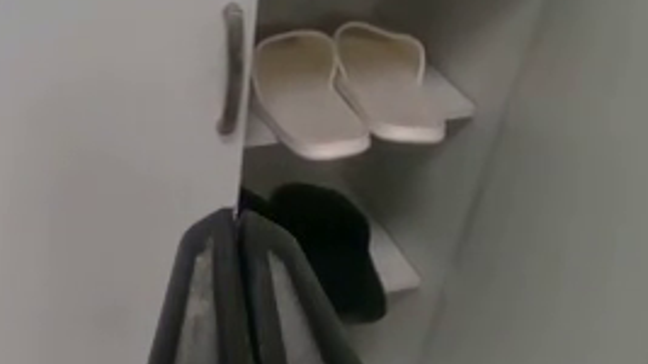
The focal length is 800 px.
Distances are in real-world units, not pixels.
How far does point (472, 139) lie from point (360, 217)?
0.16m

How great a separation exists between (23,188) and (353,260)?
41.6cm

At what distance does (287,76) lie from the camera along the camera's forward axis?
0.68 m

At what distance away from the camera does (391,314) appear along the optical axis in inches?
34.81

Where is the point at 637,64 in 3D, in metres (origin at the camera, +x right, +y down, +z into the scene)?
(0.201, -0.075, 0.582)

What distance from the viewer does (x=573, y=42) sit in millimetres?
624

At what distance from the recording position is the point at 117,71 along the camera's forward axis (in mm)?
477

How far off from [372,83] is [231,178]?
7.30 inches

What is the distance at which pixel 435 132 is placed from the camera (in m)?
0.64

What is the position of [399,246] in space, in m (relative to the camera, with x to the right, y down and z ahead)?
(0.076, 0.069, 0.877)

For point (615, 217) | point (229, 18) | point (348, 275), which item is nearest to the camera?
point (229, 18)

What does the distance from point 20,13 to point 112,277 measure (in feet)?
0.71

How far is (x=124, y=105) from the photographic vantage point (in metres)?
0.49

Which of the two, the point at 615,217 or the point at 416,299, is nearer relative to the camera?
the point at 615,217

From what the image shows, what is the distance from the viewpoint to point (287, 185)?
0.92 metres

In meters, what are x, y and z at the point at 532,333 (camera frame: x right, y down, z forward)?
(0.174, 0.131, 0.712)

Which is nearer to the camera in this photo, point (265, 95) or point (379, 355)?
point (265, 95)

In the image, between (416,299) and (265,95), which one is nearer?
(265,95)

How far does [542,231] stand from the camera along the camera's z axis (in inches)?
26.99

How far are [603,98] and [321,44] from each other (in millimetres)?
220

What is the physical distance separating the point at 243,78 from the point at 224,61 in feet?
0.06

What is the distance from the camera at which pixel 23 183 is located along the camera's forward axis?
48.8 centimetres

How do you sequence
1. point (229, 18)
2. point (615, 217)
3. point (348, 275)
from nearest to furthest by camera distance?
point (229, 18)
point (615, 217)
point (348, 275)
